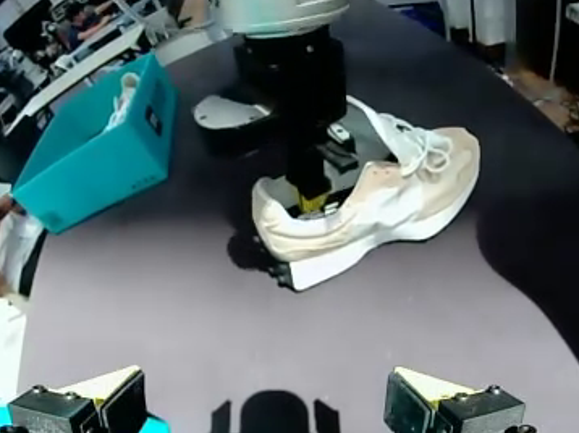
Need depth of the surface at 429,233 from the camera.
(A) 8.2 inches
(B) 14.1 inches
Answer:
(B) 14.1 inches
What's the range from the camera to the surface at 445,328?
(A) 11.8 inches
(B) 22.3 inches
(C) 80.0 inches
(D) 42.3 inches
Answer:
(A) 11.8 inches
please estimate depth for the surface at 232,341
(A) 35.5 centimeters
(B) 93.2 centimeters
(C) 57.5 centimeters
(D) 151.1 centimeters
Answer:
(A) 35.5 centimeters
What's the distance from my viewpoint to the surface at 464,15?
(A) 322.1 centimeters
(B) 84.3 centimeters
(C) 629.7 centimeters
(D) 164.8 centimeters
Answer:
(D) 164.8 centimeters
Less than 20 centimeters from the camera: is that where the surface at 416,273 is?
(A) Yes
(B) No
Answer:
(B) No
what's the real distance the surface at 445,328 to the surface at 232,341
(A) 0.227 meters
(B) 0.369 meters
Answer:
(A) 0.227 meters
